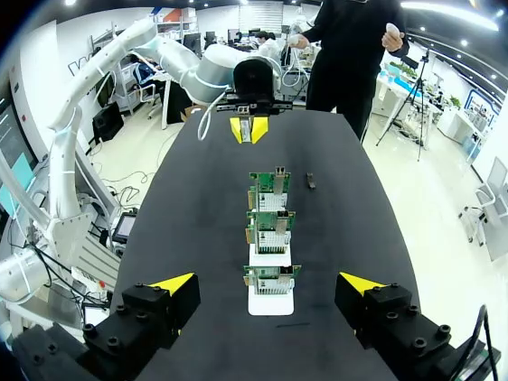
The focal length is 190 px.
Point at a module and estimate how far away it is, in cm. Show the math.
Location: (269, 192)
Endpoints: (249, 188), (287, 188)
Apparent size = 287 - 249 = 38 px
True size: about 6.4 cm
Depth = focal length * true size / apparent size = 190 * 6.4 / 38 = 32.0 cm
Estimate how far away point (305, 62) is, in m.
4.226
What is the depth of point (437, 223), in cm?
136.9
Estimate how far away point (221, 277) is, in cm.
33.6
